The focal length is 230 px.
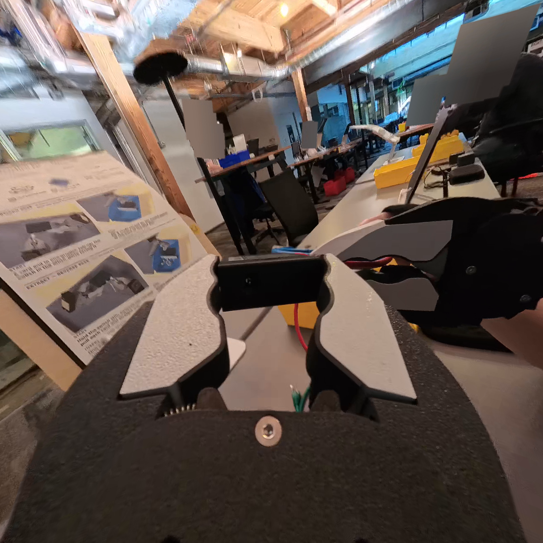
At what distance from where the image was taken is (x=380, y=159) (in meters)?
2.530

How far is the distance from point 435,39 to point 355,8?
217.5 cm

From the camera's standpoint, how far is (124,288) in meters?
0.386

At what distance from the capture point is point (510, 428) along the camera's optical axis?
0.279m

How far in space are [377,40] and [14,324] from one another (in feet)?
22.858

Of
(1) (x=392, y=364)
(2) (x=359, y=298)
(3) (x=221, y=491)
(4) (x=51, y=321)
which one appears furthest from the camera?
(4) (x=51, y=321)

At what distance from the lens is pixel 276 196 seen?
5.010 ft

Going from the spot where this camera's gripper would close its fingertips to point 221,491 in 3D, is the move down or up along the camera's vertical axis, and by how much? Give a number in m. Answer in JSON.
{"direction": "down", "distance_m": 0.048}

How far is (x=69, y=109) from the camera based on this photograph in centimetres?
310.4

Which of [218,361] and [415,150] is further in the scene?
[415,150]

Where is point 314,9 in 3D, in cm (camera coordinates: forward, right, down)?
(450.3, 85.8, -517.9)

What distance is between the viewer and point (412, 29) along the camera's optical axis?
4.581 m

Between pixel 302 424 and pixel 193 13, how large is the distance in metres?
4.959

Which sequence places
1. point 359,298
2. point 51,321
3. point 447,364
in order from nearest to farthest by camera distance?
1. point 359,298
2. point 51,321
3. point 447,364

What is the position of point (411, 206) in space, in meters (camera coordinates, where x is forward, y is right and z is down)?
(0.178, 0.109, -0.051)

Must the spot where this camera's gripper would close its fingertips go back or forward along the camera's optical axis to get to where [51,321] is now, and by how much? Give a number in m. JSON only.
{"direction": "forward", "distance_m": 0.171}

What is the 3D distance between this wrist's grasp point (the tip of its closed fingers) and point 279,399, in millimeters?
359

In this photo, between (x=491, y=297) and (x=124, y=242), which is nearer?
(x=491, y=297)

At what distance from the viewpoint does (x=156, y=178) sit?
280.8 centimetres

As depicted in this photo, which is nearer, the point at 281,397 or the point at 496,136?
the point at 281,397

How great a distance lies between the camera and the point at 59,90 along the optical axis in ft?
9.514

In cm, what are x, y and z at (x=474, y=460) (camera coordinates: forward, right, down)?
(4.9, 4.4, 4.1)

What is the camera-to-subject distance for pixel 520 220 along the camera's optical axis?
0.138m

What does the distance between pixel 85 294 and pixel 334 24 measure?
6531 mm

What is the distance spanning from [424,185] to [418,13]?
18.015ft

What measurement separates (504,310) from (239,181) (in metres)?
3.104

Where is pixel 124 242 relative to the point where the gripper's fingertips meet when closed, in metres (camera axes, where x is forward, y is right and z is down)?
(0.265, -0.263, -0.043)
